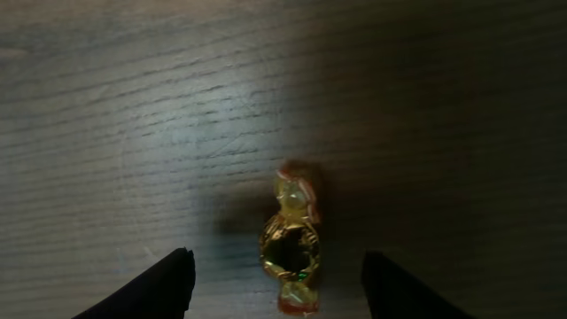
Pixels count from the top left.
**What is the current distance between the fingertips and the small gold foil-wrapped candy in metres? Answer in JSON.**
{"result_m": 0.003}

